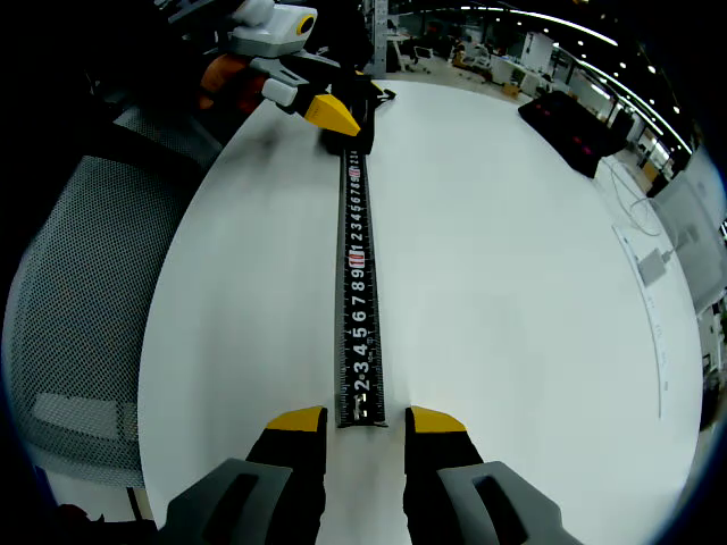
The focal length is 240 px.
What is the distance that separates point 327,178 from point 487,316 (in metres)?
0.186

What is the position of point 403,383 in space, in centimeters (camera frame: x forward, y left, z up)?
(13.5, -2.3, -5.6)

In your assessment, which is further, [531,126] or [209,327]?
[531,126]

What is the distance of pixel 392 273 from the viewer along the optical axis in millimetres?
166

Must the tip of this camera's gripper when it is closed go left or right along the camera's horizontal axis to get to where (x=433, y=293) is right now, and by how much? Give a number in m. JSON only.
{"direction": "right", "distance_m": 0.042}

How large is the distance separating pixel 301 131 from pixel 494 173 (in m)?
0.253

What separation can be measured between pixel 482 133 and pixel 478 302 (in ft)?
0.915

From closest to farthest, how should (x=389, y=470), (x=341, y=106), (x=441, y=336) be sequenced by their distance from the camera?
(x=389, y=470)
(x=441, y=336)
(x=341, y=106)

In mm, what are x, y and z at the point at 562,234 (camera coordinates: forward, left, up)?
(189, -211, 59)

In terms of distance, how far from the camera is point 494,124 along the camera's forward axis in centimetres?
29.1

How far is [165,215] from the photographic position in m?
0.192

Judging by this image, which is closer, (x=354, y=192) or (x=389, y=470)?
(x=389, y=470)

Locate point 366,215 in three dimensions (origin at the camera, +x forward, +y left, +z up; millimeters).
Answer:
(180, -1, 58)

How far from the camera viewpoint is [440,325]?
150 millimetres

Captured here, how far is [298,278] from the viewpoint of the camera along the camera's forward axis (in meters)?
0.166

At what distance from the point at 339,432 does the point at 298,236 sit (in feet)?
0.471

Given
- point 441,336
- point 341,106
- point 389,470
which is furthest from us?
point 341,106

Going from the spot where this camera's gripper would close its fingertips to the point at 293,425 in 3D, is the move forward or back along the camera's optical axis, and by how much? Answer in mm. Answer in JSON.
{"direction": "back", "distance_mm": 42}

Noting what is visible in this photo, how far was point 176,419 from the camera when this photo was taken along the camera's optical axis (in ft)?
0.382

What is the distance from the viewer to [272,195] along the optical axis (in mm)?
207

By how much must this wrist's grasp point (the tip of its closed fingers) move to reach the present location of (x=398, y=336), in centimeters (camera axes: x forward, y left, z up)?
(2.2, -1.6, 3.3)

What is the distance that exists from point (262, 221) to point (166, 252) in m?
0.127

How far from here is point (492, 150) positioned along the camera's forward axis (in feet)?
0.808

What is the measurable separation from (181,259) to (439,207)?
242 millimetres

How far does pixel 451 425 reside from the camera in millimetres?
82

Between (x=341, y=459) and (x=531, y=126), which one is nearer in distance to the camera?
(x=341, y=459)

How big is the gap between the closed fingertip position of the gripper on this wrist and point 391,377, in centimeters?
1.8
